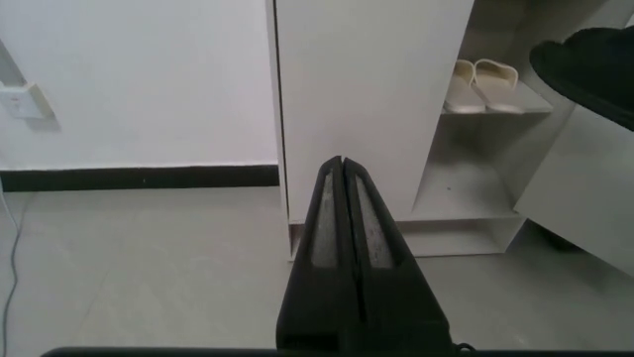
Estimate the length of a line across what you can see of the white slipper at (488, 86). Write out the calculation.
Real size ≈ 8.6 cm
Endpoints: (474, 86), (515, 86)
Size in pixels = 515 − 474 = 41 px
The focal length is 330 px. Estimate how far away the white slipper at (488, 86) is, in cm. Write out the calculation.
Distance = focal length × real size ÷ size in pixels = 330 × 8.6 ÷ 41 = 69.2 cm
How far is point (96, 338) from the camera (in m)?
0.670
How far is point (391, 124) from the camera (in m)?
0.535
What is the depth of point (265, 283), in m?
0.753
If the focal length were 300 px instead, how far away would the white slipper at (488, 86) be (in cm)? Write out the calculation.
Distance = focal length × real size ÷ size in pixels = 300 × 8.6 ÷ 41 = 62.9 cm
